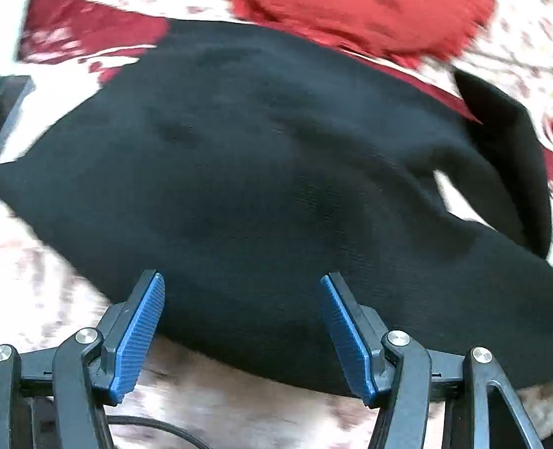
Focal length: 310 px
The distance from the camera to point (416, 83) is 28.9 cm.
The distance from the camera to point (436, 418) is 15.3 cm.
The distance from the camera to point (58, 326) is 13.3 cm.
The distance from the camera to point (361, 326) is 8.5 cm.
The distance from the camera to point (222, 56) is 20.7 cm.
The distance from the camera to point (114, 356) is 6.8 cm.
